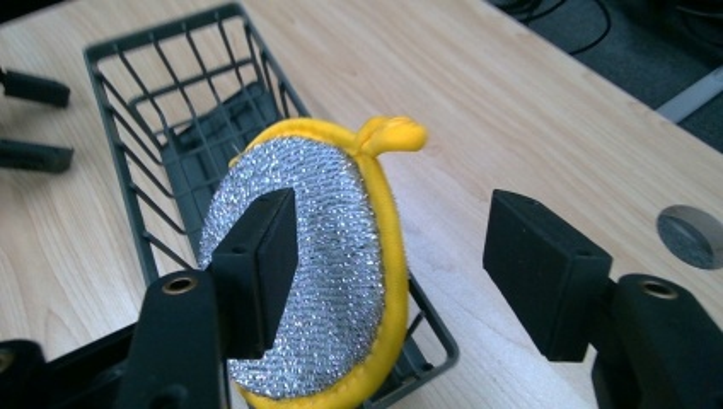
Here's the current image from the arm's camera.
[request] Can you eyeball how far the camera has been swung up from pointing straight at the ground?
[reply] 28°
